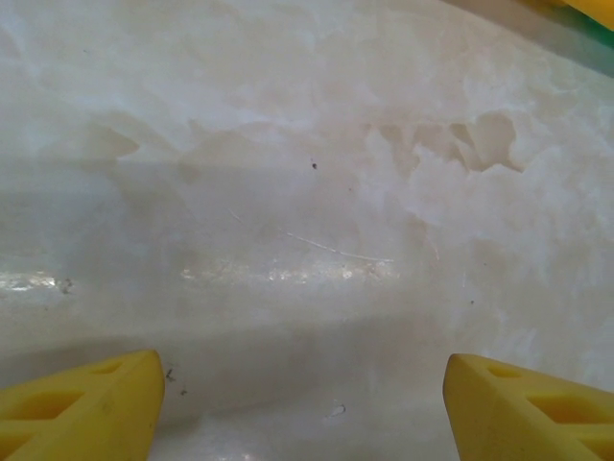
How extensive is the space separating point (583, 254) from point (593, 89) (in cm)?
9.0

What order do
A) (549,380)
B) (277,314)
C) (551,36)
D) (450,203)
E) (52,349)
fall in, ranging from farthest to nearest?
(551,36)
(450,203)
(277,314)
(52,349)
(549,380)

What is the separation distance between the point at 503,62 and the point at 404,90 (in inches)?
2.47

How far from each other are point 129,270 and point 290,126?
68mm

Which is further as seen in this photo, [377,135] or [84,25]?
[377,135]

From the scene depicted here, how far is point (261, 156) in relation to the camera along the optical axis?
0.123 meters

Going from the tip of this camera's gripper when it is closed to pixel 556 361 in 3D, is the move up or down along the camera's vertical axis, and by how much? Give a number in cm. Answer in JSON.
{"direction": "down", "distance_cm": 2.6}

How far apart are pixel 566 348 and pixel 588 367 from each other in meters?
0.020

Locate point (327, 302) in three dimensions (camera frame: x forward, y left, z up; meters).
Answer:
(0.129, -0.009, -0.023)

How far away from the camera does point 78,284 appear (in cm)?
9.9

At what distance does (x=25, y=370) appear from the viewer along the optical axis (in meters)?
0.094

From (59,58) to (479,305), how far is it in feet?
0.558

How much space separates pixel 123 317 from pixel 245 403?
0.045 meters

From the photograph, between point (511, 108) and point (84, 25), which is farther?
point (511, 108)

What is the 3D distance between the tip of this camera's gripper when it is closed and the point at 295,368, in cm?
3.1

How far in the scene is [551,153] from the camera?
0.602ft

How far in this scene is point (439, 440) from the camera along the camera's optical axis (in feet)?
0.477

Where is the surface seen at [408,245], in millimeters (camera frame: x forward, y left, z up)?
(145, -41, -4)

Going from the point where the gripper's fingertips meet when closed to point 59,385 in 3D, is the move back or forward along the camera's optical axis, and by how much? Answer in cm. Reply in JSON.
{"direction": "back", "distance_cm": 2.2}

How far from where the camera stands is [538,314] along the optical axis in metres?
0.173

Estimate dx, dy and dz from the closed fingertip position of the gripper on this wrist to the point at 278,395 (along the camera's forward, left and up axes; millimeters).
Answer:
(26, 8, -17)

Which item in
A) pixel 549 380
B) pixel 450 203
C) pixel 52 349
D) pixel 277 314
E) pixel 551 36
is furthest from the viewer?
pixel 551 36

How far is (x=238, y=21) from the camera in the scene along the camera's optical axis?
0.400 feet

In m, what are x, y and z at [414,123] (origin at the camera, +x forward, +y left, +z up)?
(0.149, -0.045, 0.044)

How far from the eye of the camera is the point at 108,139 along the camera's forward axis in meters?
0.105

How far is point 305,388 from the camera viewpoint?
0.407 feet
